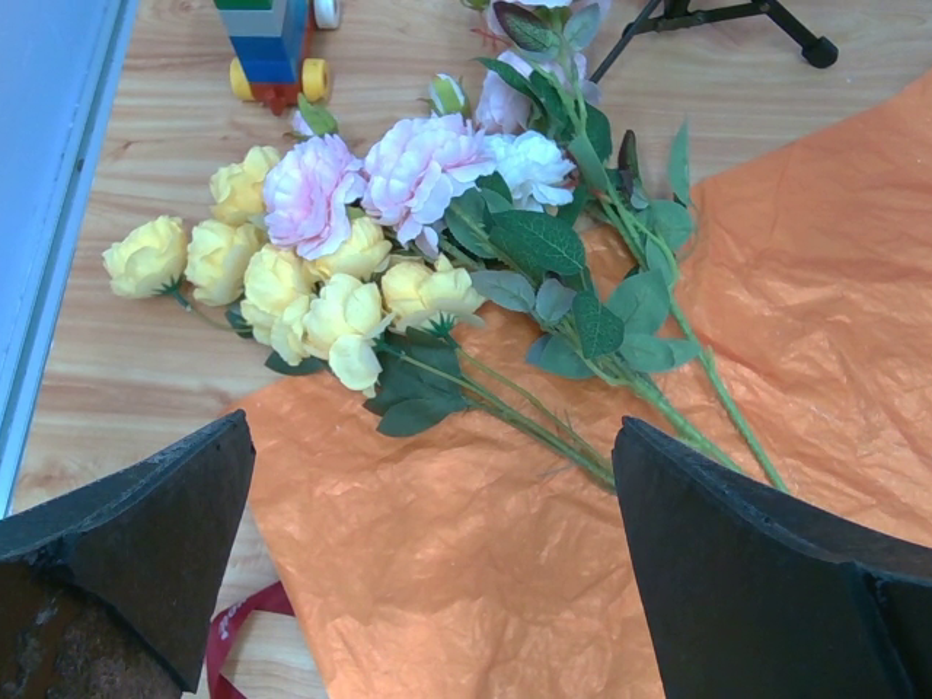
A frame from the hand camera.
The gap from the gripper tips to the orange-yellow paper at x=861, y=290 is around three hundred forty-one millimetres.
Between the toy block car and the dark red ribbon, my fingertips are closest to the dark red ribbon.
